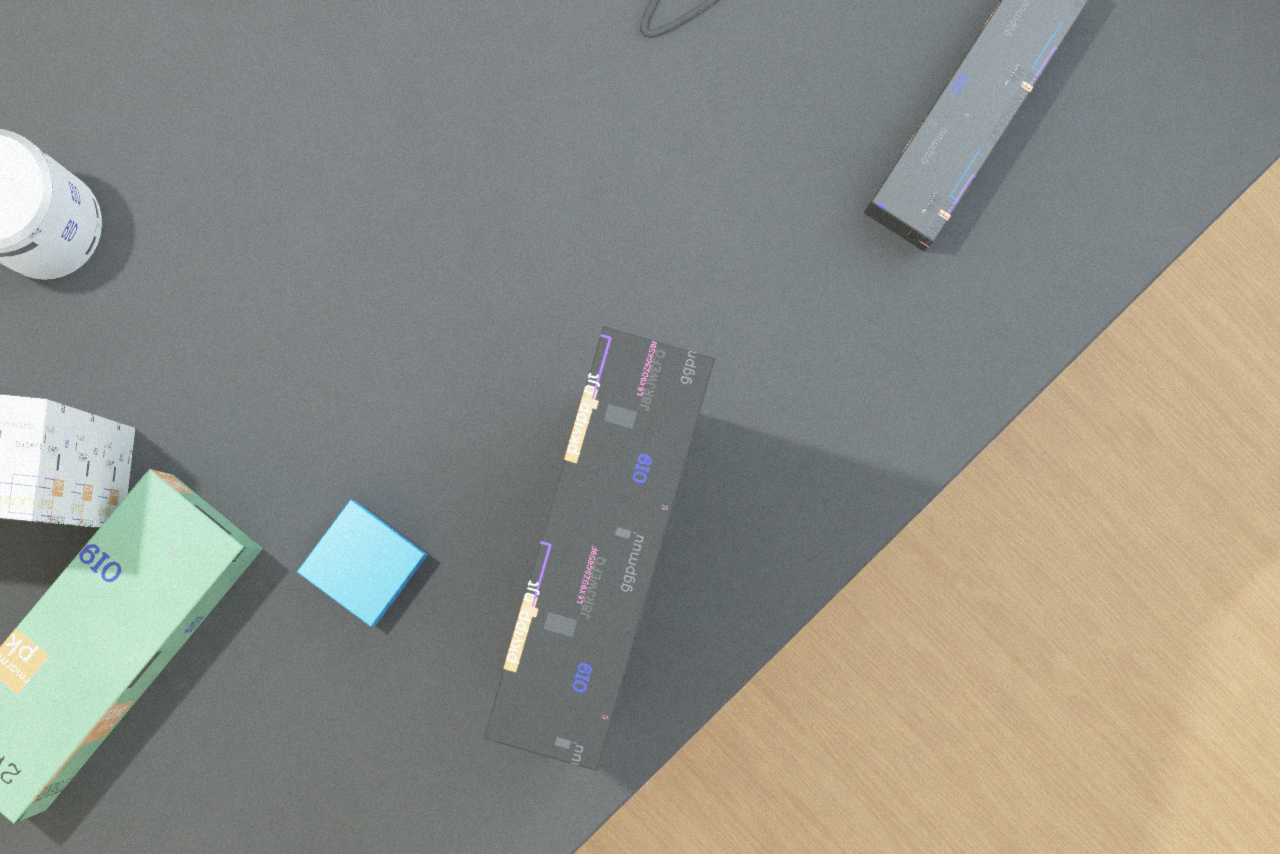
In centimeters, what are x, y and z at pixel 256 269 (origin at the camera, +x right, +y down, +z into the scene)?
(-22.8, -9.4, 125.2)

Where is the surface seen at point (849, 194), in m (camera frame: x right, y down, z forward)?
(0.126, -0.139, 1.262)

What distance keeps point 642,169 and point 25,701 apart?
0.468 meters

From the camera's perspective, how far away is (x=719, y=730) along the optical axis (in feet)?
6.177

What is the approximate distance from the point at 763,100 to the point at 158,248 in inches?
14.64

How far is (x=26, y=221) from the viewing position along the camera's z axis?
3.703ft

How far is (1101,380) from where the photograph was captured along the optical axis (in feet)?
6.274

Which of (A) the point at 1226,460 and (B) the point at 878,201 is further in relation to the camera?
(A) the point at 1226,460

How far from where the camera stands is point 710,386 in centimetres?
125.2

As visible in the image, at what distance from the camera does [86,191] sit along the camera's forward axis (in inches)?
48.23

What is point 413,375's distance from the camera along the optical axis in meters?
1.249

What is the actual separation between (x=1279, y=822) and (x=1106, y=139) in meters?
0.864

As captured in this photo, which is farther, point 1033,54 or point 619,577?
point 1033,54

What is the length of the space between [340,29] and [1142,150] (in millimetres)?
488

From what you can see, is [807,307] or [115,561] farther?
[807,307]

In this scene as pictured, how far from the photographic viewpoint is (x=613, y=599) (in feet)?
3.109

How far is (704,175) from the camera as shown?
4.138 ft

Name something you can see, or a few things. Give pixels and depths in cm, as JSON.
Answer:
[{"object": "block", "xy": [362, 563], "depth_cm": 121.4}]
